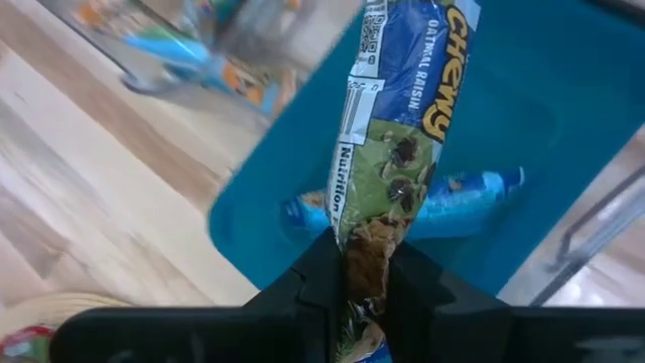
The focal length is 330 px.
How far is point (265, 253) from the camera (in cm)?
18.3
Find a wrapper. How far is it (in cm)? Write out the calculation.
Location: (406, 77)
Edges: (332, 162), (428, 185)
Size in pixels = sqrt((428 - 332)**2 + (185 - 162)**2) = 99 px
Actual size ~ 2.6 cm
Depth = focal length * actual size / size in pixels = 330 * 2.6 / 99 = 8.7 cm
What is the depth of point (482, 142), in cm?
19.9
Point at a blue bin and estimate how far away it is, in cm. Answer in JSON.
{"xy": [549, 114], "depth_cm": 18.8}
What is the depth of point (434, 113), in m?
0.08
